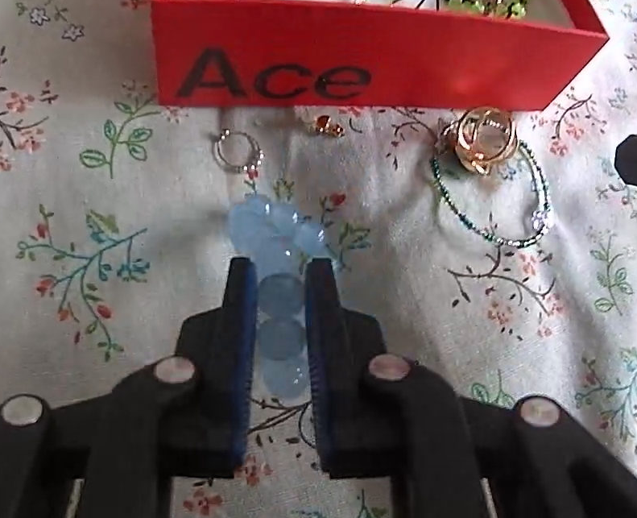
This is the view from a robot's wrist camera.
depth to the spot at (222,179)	7 in
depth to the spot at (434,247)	7 in
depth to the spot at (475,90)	8 in
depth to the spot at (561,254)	8 in
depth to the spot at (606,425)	7 in
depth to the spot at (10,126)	6 in
